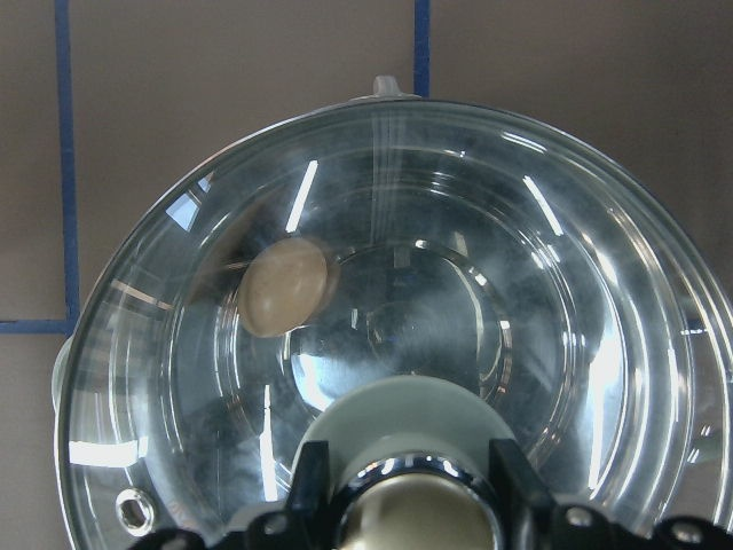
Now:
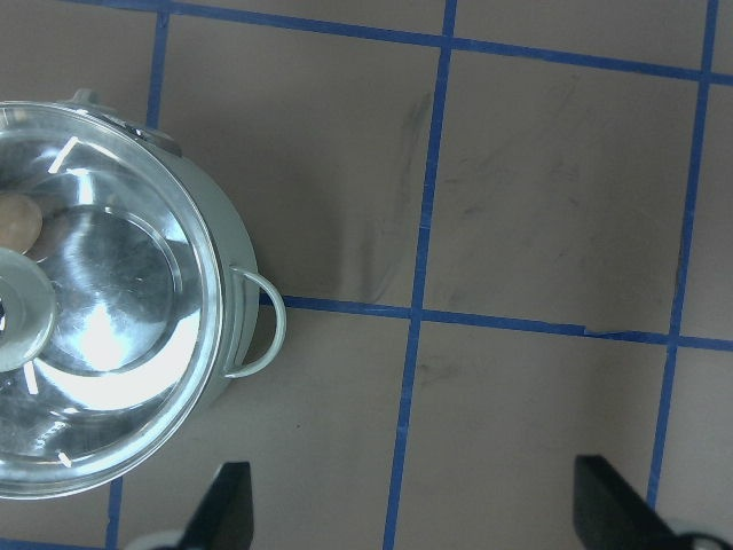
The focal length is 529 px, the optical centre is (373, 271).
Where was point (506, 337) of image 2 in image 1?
out of view
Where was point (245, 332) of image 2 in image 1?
hidden
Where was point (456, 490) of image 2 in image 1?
out of view
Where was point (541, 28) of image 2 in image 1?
out of view
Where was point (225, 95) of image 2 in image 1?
[516, 62]
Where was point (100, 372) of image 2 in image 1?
hidden
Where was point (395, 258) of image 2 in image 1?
out of view
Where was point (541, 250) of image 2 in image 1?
out of view
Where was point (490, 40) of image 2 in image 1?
out of view
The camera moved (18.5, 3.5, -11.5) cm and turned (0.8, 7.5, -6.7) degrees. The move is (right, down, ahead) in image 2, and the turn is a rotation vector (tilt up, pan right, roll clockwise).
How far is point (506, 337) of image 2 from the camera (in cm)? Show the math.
Same point in image 1: out of view, so can't triangulate
Estimated depth ≈ 47.3 cm
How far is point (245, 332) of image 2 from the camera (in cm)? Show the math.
Same point in image 1: hidden, so can't triangulate
Estimated depth ≈ 37.8 cm
